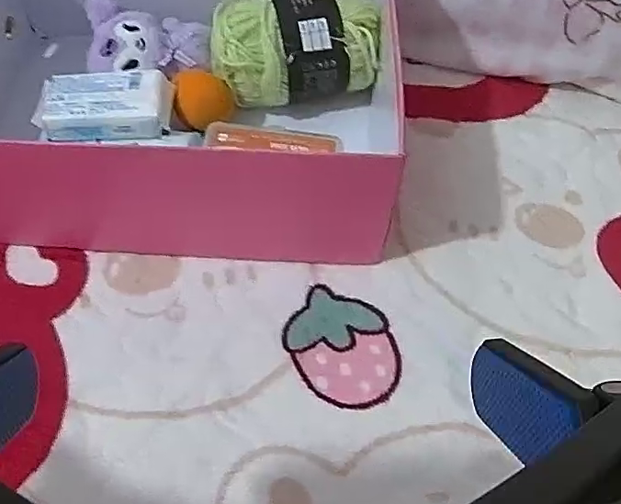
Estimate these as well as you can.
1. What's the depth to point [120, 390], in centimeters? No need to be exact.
~37 centimeters.
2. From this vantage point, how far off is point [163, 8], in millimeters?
~490 millimeters.
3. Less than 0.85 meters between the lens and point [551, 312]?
Yep.
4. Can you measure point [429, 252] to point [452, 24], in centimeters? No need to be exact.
~18 centimeters.
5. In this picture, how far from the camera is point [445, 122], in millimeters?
~484 millimeters.
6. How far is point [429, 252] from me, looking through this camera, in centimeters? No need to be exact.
~43 centimeters.
